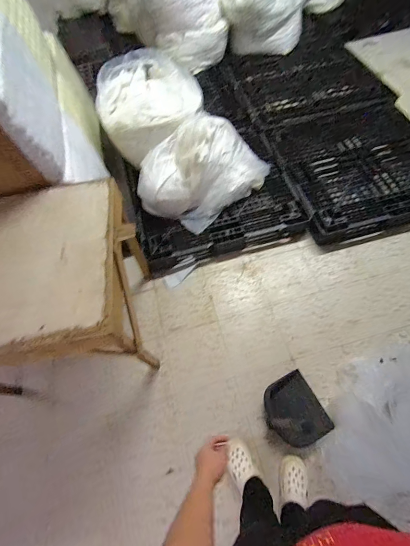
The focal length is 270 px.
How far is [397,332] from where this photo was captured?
1370mm

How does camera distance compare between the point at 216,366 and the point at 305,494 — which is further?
the point at 216,366

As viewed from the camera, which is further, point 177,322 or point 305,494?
point 177,322

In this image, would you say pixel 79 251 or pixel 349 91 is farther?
pixel 349 91

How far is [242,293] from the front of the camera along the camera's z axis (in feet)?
4.950

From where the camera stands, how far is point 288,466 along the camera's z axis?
1.098 metres

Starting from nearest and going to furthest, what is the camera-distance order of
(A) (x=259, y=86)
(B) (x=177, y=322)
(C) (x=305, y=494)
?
1. (C) (x=305, y=494)
2. (B) (x=177, y=322)
3. (A) (x=259, y=86)

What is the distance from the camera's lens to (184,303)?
152.5 cm

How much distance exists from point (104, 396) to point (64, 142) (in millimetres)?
1145

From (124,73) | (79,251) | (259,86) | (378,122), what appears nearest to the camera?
(79,251)

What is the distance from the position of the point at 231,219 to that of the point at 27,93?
106.8 cm

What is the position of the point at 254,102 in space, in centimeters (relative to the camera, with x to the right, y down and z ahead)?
(42.7, -146.3, 236.3)

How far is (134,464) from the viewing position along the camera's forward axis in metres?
1.174

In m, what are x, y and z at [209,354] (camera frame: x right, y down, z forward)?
(0.023, 0.413, 1.387)

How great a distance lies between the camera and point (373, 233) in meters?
1.643

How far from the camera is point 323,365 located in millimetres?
1310

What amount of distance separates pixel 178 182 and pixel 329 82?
5.686 ft

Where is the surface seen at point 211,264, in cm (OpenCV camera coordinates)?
(4.0, -4.9, 159.3)

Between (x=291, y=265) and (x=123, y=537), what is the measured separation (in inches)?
56.72

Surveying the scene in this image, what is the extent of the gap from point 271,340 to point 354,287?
564 mm

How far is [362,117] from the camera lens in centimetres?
206.0

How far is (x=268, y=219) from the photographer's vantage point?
5.295 ft

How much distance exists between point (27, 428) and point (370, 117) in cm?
287.8
